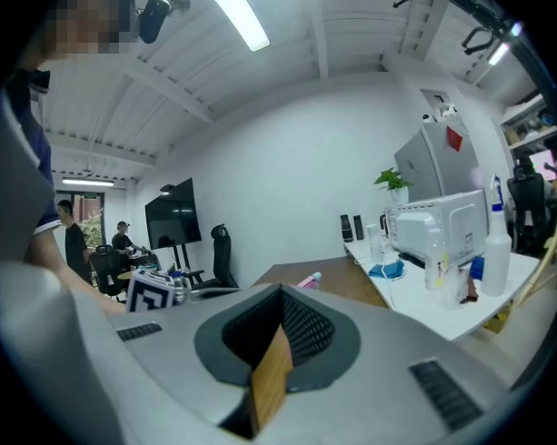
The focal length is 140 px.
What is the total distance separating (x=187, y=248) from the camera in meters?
1.875

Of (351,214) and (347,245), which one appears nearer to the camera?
(347,245)

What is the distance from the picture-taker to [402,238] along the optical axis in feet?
1.715

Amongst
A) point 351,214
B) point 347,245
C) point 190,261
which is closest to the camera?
point 347,245

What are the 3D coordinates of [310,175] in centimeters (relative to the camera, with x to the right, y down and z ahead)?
(30.5, -44.8, 126.3)

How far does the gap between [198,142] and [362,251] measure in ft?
8.040

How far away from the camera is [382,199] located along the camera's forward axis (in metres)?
1.057

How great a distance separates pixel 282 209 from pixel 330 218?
475 millimetres

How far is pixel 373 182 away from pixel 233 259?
1.725 meters

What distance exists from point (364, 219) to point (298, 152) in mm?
907

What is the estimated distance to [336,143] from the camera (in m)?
1.157

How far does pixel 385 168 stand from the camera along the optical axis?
1026 mm

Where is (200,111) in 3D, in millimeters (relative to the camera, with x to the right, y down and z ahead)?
(-1073, -1512, 1416)

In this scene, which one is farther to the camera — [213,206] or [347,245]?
[213,206]

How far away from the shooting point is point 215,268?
1.527 metres

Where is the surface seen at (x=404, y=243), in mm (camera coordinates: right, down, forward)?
(582, 103, 503)

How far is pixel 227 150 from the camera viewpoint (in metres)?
1.569

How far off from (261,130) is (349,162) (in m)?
1.035

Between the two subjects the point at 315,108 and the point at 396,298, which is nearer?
the point at 396,298

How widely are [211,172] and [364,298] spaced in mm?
1979

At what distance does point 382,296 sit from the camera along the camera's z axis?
34.2 cm

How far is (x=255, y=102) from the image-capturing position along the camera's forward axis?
4.646 ft

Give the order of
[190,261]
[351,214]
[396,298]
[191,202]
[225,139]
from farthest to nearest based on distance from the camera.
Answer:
1. [190,261]
2. [225,139]
3. [191,202]
4. [351,214]
5. [396,298]
